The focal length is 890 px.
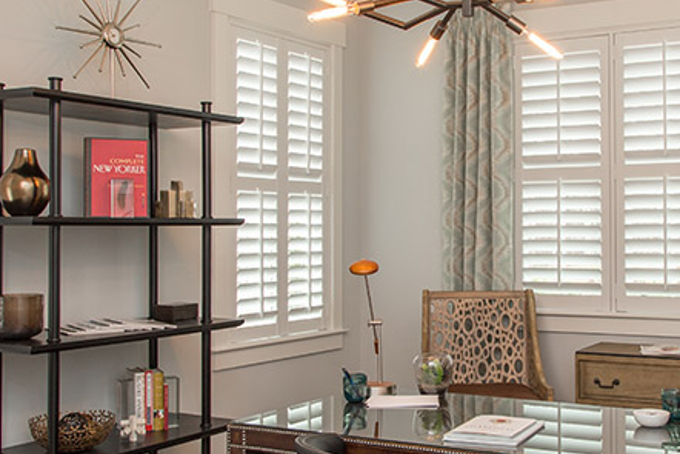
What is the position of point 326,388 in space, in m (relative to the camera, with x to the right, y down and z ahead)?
(-0.07, 0.94, 5.18)

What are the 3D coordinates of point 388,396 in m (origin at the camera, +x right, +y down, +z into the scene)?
(0.17, 0.59, 3.08)

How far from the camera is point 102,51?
4067mm

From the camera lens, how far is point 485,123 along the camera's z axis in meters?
5.00

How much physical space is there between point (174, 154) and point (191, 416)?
1.22 m

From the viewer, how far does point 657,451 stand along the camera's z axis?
85.4 inches

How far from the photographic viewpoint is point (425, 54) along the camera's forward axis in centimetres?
284

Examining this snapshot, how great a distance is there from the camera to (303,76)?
5.08m

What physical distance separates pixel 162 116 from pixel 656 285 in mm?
2548

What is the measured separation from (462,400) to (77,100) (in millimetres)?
1750

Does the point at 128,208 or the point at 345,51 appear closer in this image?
the point at 128,208

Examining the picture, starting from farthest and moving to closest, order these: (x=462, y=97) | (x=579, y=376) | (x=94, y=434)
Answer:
1. (x=462, y=97)
2. (x=579, y=376)
3. (x=94, y=434)

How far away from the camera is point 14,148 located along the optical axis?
12.1ft

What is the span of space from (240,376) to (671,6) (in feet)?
9.53

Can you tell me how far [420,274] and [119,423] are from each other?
2088 millimetres

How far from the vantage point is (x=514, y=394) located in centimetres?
423

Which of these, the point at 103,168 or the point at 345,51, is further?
the point at 345,51

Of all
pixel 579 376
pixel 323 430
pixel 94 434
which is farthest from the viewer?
pixel 579 376

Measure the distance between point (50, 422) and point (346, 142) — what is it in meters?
2.64

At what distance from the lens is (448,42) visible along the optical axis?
5129mm

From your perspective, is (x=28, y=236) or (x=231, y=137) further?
(x=231, y=137)

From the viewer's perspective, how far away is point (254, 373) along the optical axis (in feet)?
15.5

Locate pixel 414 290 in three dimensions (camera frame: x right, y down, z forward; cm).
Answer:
(45, 38, 531)
